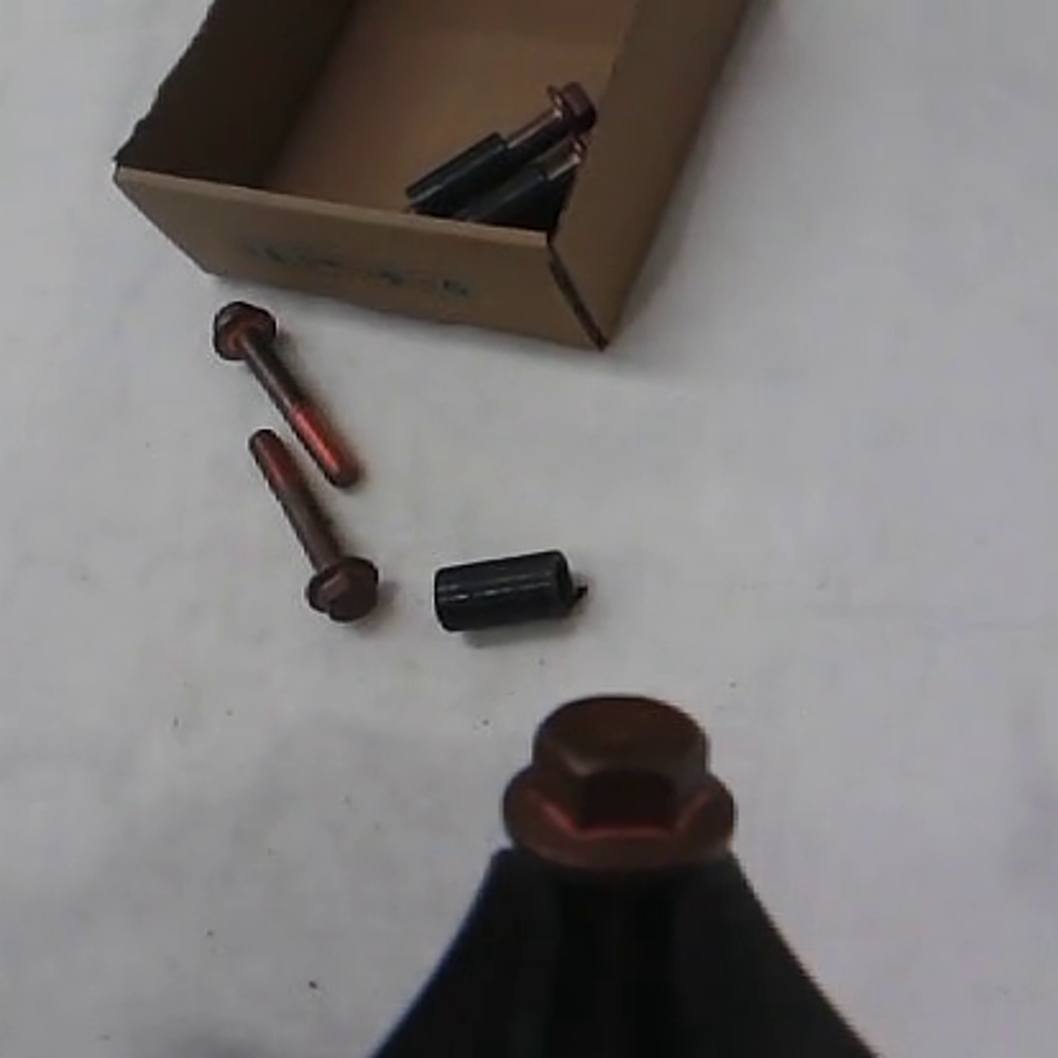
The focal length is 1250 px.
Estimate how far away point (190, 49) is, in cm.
38.7
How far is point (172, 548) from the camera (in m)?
0.381
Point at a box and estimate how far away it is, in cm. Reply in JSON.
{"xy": [274, 154], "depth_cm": 42.2}
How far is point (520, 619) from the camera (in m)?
0.332
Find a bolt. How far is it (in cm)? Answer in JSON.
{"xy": [246, 330], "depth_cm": 38.8}
